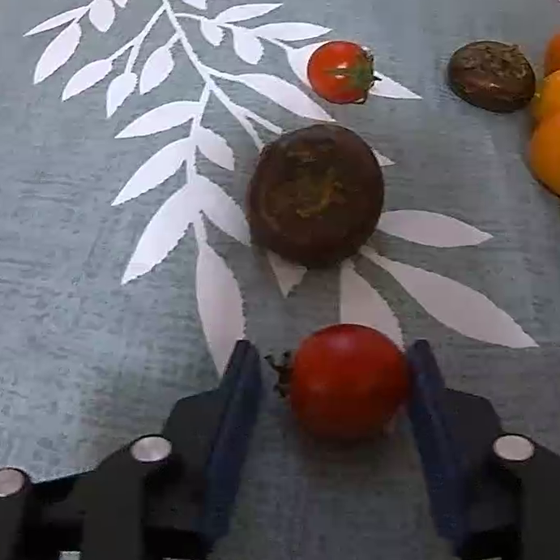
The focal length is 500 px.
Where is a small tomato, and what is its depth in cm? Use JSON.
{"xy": [341, 72], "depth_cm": 19.3}
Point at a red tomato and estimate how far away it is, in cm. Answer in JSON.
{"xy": [350, 381], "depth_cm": 10.6}
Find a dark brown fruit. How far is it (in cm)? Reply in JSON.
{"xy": [318, 194], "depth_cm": 14.2}
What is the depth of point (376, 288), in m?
0.15
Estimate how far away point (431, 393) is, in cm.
9.5
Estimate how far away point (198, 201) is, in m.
0.16
